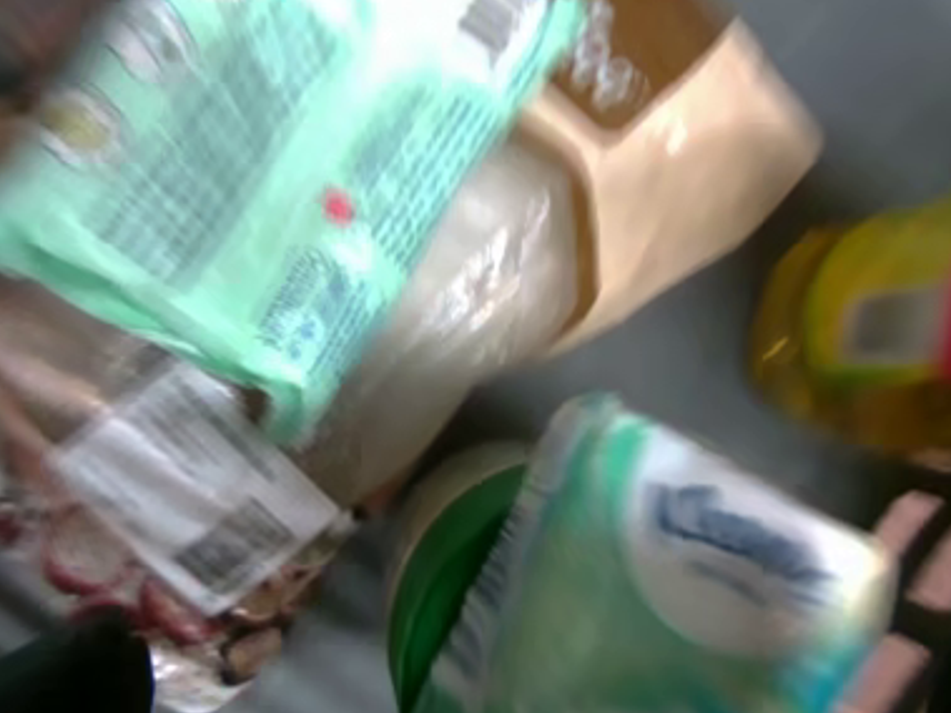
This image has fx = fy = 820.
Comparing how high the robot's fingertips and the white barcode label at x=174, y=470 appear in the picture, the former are lower.
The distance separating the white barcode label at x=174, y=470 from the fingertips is 0.104 metres.
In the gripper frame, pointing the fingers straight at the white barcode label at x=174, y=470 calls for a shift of 0.072 metres to the left and 0.020 metres down.
